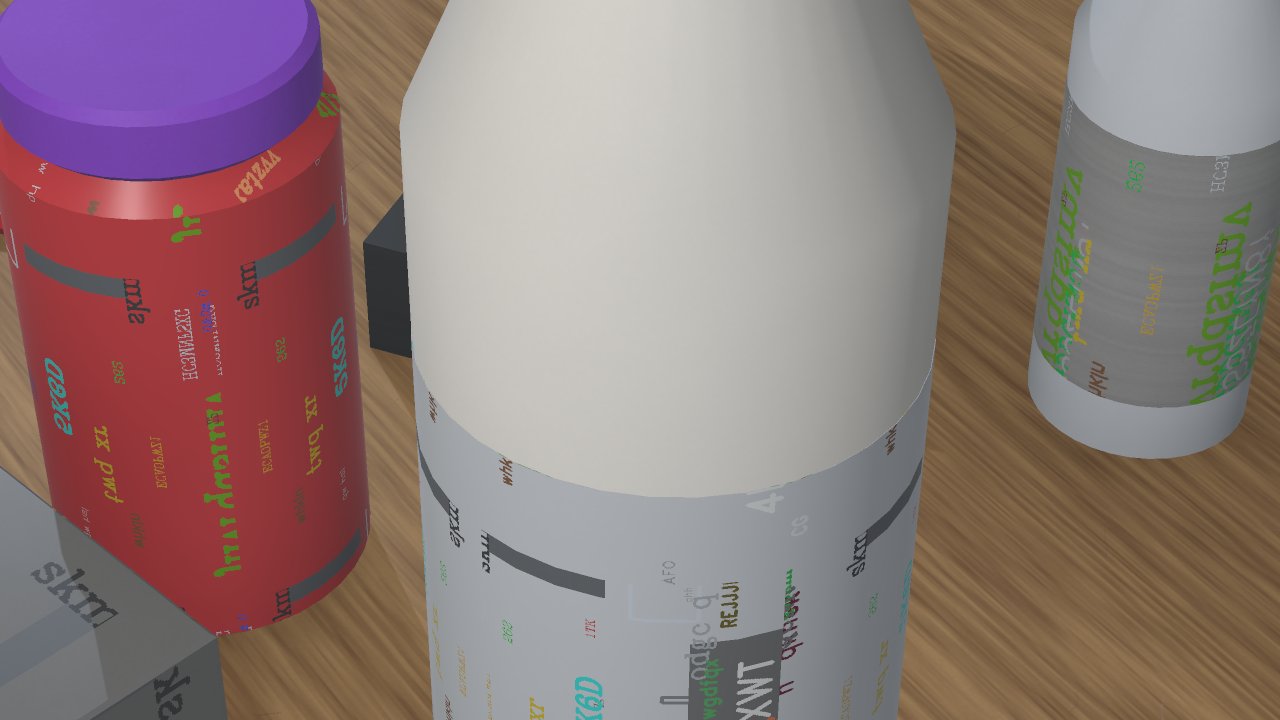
Question: distance from camera to the jar at (x=188, y=293)?
(A) 38.5 inches (B) 19.0 inches
Answer: B

Question: Guess how far the point at (x=449, y=525) is from the lens.
(A) 15.1 inches (B) 27.9 inches
Answer: A

Question: i need the depth for the point at (x=765, y=285)
(A) 2.2 inches (B) 7.2 inches (C) 4.0 inches (D) 13.2 inches
Answer: D

